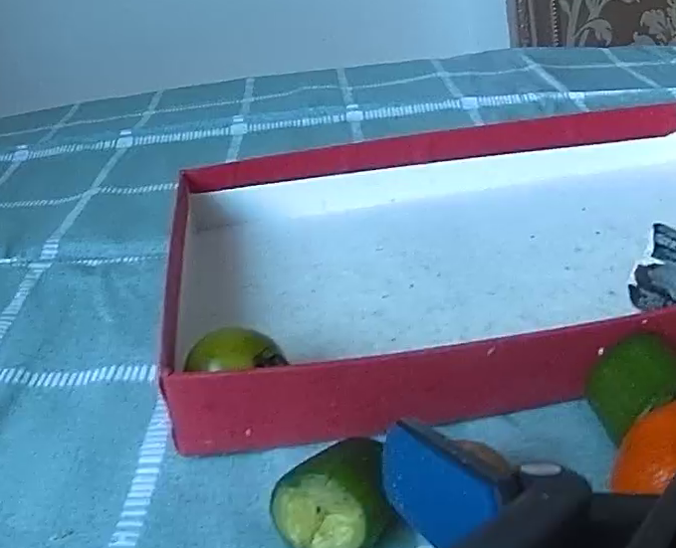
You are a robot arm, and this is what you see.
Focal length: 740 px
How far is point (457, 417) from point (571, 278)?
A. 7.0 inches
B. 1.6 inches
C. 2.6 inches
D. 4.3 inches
D
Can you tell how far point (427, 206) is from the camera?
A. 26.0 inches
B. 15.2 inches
B
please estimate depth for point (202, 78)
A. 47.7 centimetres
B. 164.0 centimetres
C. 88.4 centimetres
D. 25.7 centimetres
C
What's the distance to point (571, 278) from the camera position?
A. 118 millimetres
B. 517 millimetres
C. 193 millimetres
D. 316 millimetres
D
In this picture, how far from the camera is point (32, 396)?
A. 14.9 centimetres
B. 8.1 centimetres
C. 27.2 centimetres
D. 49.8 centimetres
C
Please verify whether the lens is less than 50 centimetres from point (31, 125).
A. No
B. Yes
A
